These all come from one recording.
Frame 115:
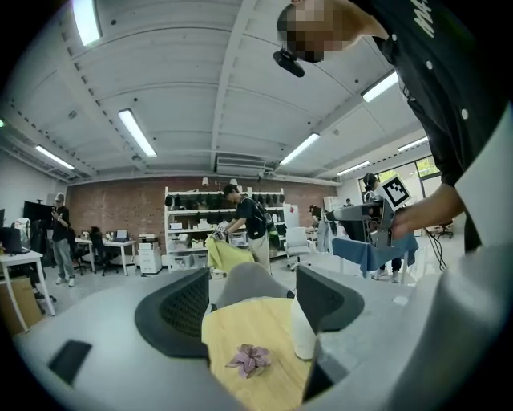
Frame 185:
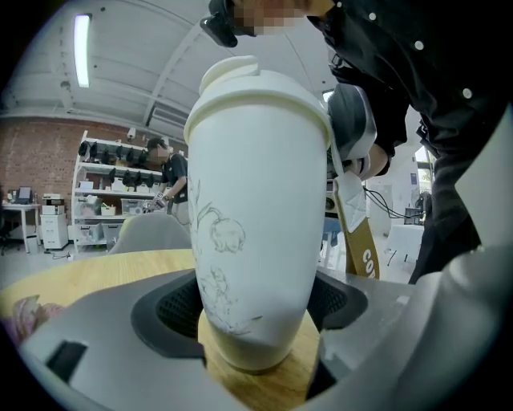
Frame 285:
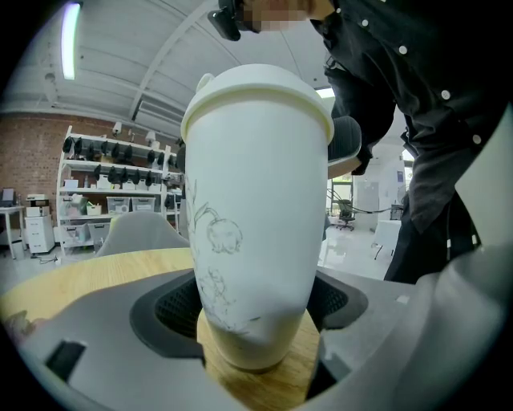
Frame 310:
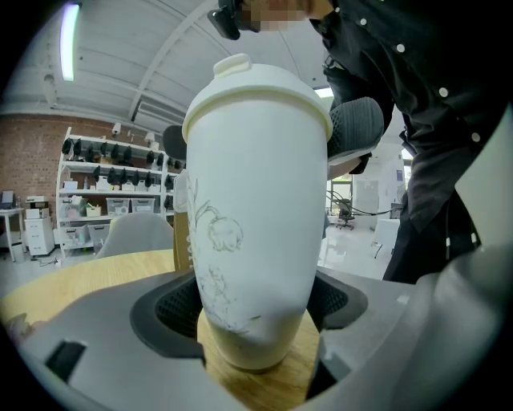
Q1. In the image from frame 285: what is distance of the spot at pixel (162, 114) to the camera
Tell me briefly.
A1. Roughly 1.79 m from the viewpoint.

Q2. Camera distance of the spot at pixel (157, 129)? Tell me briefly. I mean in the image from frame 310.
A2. Maybe 2.17 m.

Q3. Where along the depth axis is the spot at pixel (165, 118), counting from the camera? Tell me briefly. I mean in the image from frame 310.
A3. The spot at pixel (165, 118) sits about 1.89 m away.

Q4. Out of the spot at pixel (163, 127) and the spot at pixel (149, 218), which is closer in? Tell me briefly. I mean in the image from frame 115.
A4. The spot at pixel (163, 127), by the look of it.

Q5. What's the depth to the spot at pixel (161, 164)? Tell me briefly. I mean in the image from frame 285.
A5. About 2.06 m from the camera.

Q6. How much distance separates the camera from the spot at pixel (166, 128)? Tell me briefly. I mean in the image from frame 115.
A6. I'd say 1.81 m.

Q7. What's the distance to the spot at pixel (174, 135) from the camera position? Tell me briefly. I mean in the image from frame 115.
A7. Close to 2.05 m.

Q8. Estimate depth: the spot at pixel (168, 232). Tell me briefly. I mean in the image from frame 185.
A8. Close to 0.57 m.

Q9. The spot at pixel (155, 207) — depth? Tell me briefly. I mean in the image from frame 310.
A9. I'd estimate 2.06 m.

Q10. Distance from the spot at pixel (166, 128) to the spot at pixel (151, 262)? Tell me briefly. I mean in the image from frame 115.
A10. My estimate is 2.92 m.

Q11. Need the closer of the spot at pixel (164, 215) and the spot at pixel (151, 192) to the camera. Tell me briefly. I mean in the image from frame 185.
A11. The spot at pixel (164, 215) is closest.

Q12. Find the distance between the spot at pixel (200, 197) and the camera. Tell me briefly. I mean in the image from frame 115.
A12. Somewhere near 2.66 m.

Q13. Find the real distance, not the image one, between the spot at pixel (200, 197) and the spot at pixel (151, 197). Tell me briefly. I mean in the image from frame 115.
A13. Close to 1.55 m.

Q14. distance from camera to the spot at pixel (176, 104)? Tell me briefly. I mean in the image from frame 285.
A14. Maybe 1.81 m.

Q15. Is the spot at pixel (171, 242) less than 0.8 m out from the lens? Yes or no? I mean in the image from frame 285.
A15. yes

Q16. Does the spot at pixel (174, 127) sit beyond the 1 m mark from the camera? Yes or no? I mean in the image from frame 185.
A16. yes

